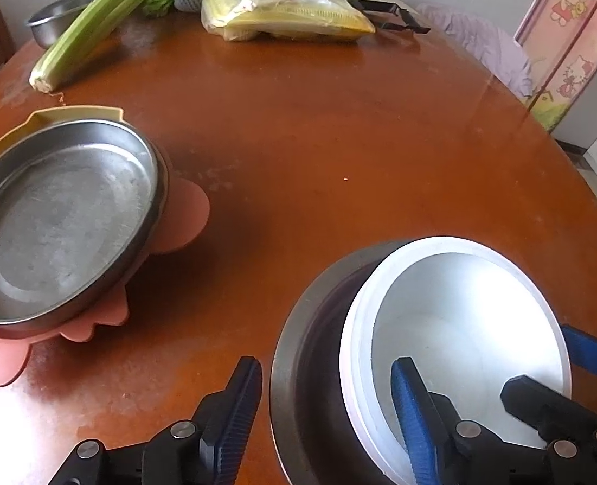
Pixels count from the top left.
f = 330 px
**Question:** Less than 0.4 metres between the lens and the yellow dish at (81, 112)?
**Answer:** yes

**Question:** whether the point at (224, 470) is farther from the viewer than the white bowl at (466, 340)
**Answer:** no

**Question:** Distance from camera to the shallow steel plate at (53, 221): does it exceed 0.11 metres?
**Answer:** yes

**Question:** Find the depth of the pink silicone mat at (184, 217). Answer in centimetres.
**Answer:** The pink silicone mat at (184, 217) sits about 16.3 centimetres away.

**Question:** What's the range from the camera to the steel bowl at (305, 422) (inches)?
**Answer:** I'd say 4.0 inches.

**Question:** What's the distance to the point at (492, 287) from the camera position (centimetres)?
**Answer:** It's 13.5 centimetres away.

